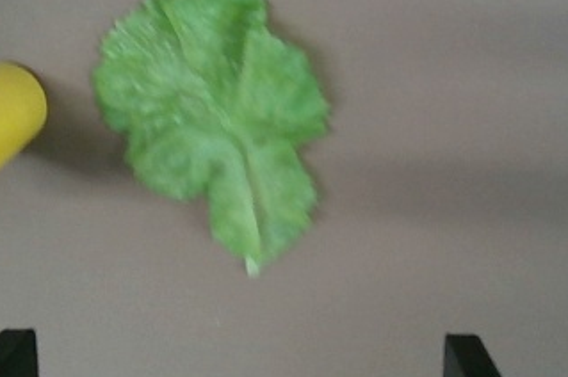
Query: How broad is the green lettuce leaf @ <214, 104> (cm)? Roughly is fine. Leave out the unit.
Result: 11
